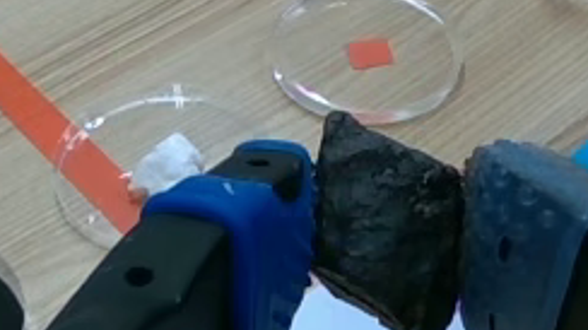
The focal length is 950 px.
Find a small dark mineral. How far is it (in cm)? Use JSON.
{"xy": [394, 205], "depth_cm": 14.0}
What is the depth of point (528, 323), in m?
0.123
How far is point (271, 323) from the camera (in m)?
0.130
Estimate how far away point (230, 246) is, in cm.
11.5
